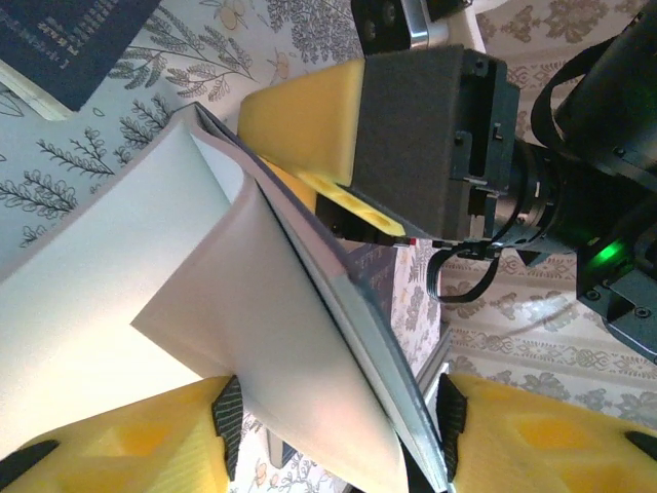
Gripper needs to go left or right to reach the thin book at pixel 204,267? Looks like left.
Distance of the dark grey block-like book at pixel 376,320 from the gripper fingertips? 2.3 cm.
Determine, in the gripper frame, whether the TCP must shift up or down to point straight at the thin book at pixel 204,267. It's up in the gripper's frame.
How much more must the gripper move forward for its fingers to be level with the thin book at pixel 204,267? 1.1 cm in the pointing direction.
